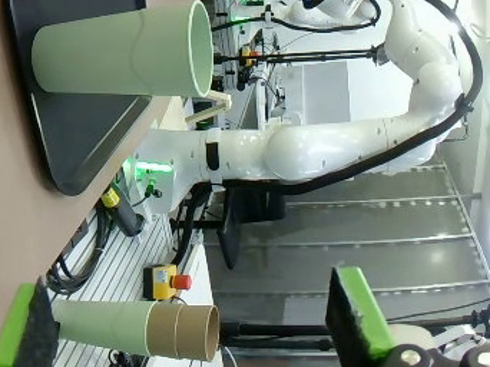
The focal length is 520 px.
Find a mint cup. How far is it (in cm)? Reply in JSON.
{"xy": [155, 52], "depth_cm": 42.0}
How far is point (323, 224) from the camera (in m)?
4.240
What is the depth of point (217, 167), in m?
1.046
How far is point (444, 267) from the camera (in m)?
3.638
